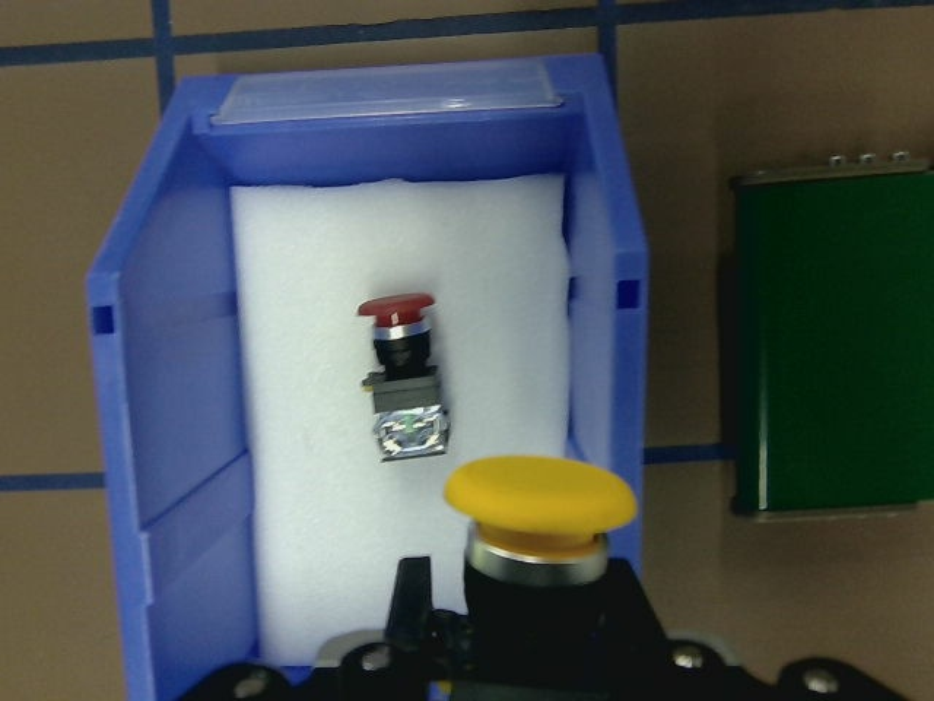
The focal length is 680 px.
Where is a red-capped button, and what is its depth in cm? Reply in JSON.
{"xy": [394, 310], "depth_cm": 32.7}
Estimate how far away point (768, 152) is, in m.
0.368
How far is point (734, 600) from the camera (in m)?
0.398
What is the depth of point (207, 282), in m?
0.320
